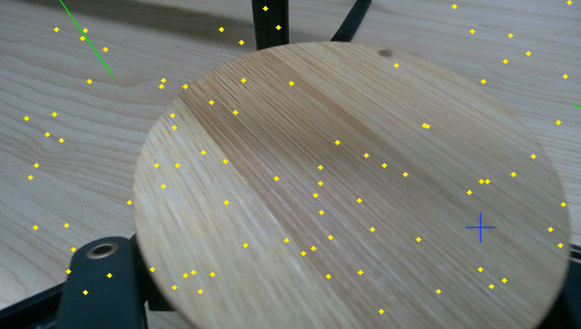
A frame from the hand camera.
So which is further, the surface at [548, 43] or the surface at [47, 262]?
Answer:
the surface at [548, 43]
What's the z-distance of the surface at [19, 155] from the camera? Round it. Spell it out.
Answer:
seventeen centimetres
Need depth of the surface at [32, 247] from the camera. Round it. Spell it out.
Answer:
fourteen centimetres
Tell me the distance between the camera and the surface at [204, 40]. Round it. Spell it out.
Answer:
twenty-five centimetres
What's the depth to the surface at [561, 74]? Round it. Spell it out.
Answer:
twenty-one centimetres
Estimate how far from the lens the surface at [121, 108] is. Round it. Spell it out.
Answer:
twenty centimetres
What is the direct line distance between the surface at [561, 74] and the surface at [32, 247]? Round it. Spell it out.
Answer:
thirty-four centimetres
